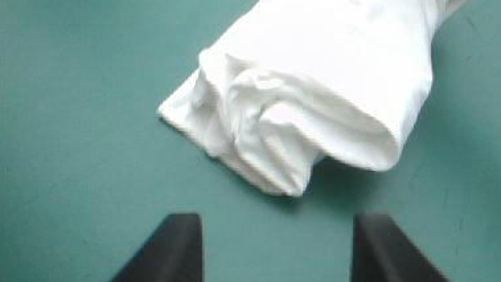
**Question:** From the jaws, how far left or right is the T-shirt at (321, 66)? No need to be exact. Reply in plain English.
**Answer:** Seen from the wrist camera, the T-shirt is offset from the fingertips by 3 cm to the right.

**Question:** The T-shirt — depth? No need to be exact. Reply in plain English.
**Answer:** Relative to the camera, the T-shirt sits at a depth of 44 cm.

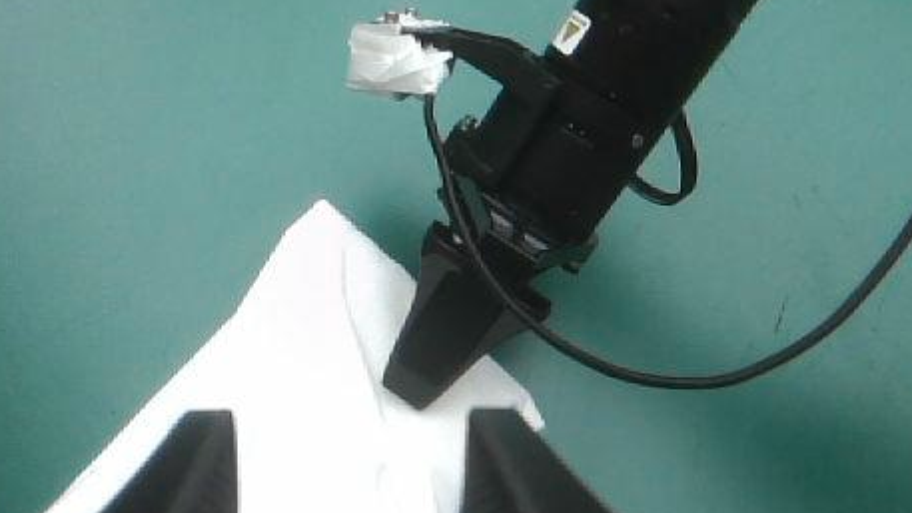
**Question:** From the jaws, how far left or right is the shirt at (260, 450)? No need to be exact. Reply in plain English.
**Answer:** Seen from the wrist camera, the shirt at (260, 450) is offset from the fingertips by 4 cm to the left.

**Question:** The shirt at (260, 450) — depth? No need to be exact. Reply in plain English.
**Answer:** Relative to the camera, the shirt at (260, 450) sits at a depth of 43 cm.

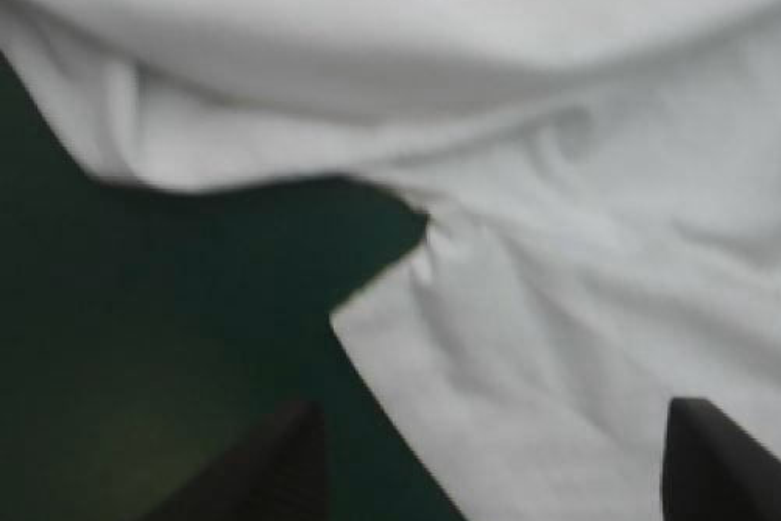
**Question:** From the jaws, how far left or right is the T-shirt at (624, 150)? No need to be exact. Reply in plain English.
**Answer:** Seen from the wrist camera, the T-shirt at (624, 150) is offset from the fingertips by 5 cm to the right.

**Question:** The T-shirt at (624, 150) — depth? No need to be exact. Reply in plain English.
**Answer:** Relative to the camera, the T-shirt at (624, 150) sits at a depth of 28 cm.

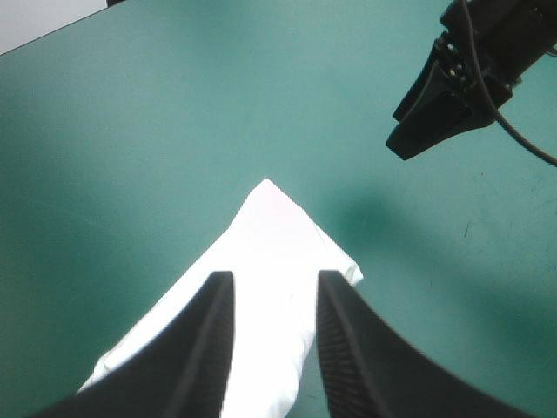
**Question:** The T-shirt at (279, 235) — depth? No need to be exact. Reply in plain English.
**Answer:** Relative to the camera, the T-shirt at (279, 235) sits at a depth of 46 cm.

